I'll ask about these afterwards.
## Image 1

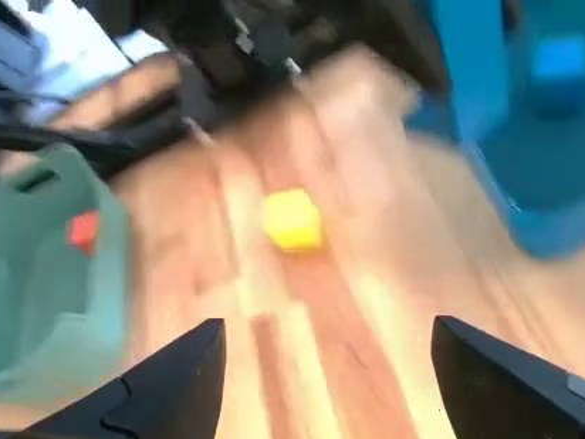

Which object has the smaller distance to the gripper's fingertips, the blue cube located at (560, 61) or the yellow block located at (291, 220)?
The yellow block
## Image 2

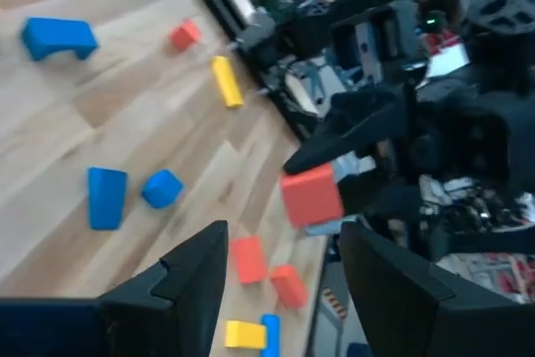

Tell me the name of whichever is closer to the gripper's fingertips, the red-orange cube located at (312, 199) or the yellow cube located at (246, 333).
The red-orange cube
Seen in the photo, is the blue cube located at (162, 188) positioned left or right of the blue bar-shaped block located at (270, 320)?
Left
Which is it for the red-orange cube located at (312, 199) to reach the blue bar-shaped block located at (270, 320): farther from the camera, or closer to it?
Farther
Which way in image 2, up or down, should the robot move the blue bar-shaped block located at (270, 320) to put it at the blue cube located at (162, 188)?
Up
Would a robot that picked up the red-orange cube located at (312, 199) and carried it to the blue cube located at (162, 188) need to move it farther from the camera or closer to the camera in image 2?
Farther
